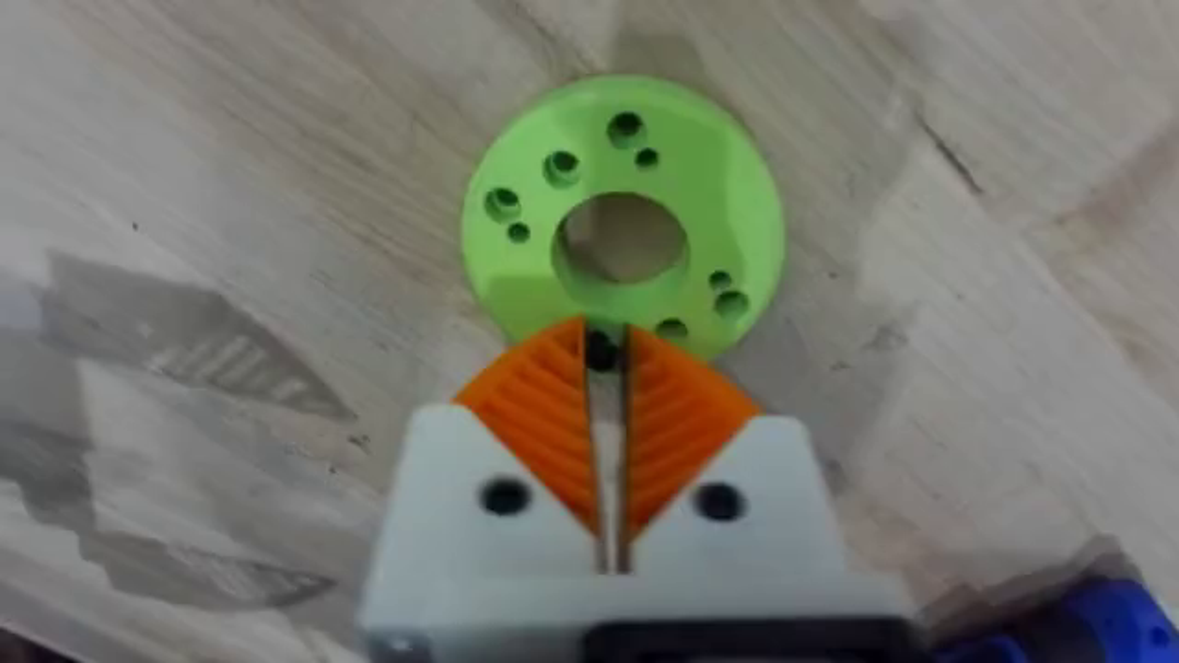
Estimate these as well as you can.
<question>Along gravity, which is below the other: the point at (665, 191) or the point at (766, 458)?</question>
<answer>the point at (665, 191)</answer>
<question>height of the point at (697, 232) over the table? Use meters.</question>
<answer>0.020 m</answer>
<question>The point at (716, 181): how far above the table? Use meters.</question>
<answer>0.019 m</answer>
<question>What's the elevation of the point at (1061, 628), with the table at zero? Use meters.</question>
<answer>0.018 m</answer>
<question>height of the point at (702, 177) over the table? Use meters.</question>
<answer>0.019 m</answer>
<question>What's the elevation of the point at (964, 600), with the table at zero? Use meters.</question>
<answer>0.000 m</answer>
